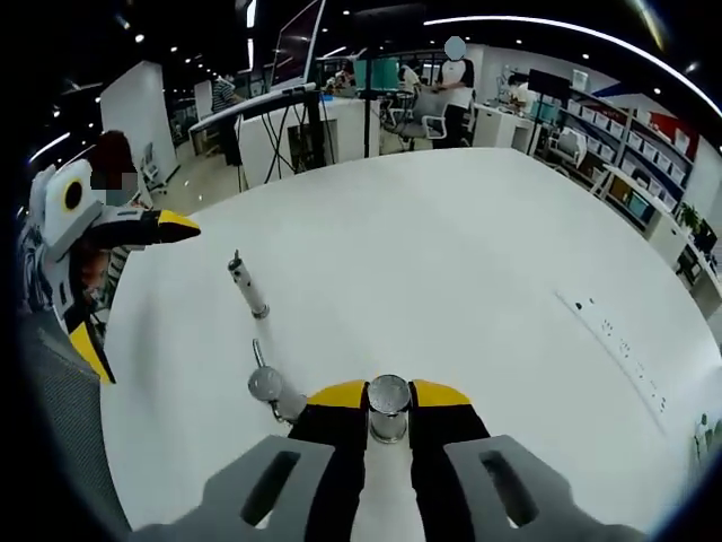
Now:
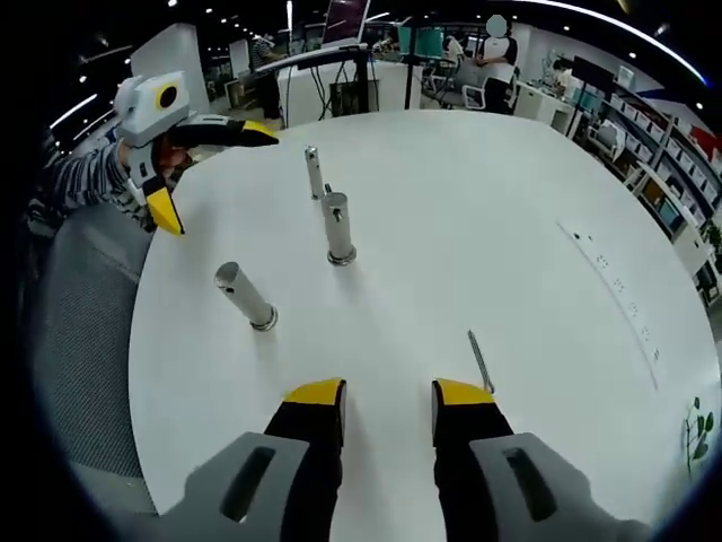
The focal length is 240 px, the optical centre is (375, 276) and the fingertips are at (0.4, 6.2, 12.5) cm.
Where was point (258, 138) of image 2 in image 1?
[178, 230]
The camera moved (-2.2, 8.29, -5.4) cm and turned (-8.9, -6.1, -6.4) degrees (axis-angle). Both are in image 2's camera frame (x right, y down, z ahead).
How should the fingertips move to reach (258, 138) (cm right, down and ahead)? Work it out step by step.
In image 1: (178, 230)
Lens distortion: too large to triangulate
Estimated depth ≈ 21.2 cm
Right of the camera ≈ -13.0 cm
Down from the camera ≈ -15.5 cm
Offset = (right, down, depth) − fingertips = (-13.0, -15.5, 21.2) − (0.4, 6.2, 12.5) = (-13.4, -21.7, 8.7) cm
If I closed now, would that point be between the fingertips? no
